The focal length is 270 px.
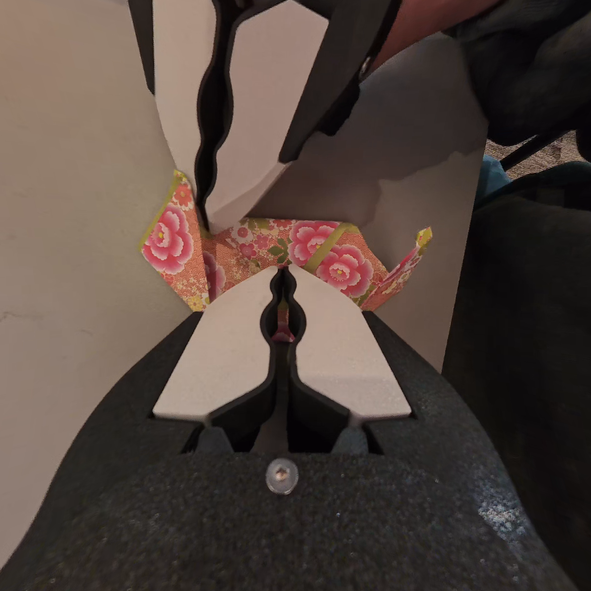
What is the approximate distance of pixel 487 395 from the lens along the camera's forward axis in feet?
0.520

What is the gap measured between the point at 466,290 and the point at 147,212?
19.4cm

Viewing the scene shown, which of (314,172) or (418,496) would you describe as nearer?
(418,496)

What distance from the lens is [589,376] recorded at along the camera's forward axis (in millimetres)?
132

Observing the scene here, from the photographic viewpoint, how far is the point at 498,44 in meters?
0.163

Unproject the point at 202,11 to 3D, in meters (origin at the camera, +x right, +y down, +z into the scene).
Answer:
(-0.030, -0.091, 0.082)

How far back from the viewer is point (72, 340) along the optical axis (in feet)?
0.406

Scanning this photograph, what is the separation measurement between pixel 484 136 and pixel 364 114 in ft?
0.278

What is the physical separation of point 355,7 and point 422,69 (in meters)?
0.149

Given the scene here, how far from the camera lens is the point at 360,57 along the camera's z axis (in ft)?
0.245

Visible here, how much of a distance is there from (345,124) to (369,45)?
0.324 feet

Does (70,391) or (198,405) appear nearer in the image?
(198,405)

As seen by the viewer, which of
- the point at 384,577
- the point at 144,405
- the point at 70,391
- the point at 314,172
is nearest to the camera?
the point at 384,577

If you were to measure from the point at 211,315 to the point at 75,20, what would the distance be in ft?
0.619

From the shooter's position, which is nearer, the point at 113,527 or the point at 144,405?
the point at 113,527

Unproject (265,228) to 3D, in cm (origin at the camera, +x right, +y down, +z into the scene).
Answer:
(-1.7, -3.6, 14.3)

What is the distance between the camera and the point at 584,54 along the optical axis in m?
0.138

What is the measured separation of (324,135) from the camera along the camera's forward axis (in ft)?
0.526

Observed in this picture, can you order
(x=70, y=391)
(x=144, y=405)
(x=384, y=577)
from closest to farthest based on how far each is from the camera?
(x=384, y=577)
(x=144, y=405)
(x=70, y=391)

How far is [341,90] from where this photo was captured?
0.262 ft

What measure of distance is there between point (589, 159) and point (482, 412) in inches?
7.92

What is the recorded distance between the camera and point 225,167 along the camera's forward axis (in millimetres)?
105

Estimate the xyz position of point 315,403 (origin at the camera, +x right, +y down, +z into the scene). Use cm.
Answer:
(0.5, 2.7, 6.8)
